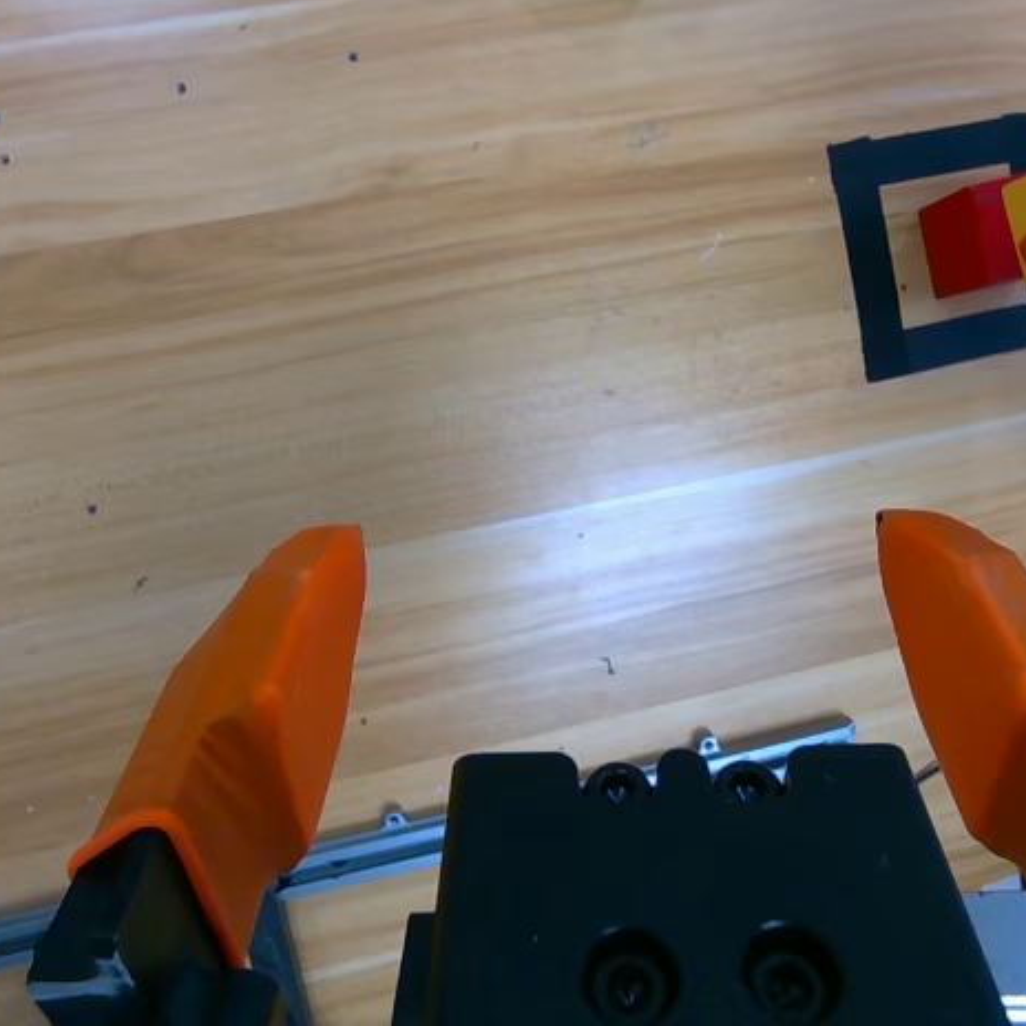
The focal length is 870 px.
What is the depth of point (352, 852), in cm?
35.3
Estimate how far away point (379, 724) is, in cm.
35.9
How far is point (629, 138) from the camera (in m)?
0.358
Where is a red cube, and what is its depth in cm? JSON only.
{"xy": [967, 239], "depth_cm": 34.6}
